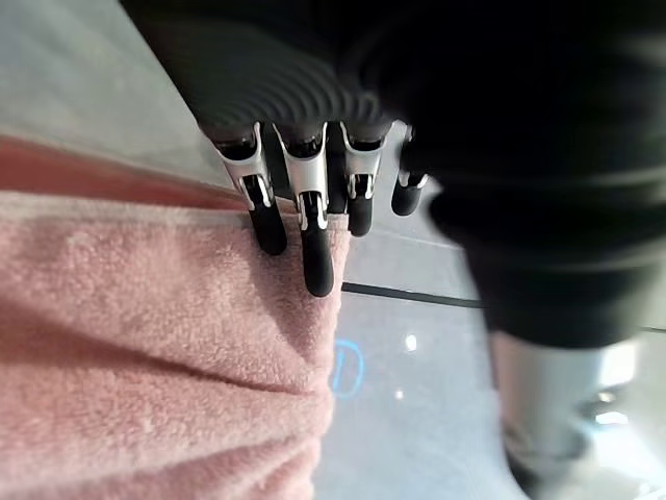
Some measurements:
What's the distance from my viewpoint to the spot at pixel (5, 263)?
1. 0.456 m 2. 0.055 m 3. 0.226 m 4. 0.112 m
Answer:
4.
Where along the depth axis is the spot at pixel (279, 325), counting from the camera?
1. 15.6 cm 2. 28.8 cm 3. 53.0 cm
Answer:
1.
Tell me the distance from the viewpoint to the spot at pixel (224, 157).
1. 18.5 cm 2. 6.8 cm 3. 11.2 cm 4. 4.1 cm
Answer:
3.
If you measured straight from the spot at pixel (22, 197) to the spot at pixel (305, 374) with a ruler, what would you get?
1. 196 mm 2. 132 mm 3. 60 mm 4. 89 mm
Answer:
2.
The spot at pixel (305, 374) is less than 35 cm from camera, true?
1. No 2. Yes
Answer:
2.
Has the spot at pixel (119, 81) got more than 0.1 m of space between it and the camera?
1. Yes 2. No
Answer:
1.
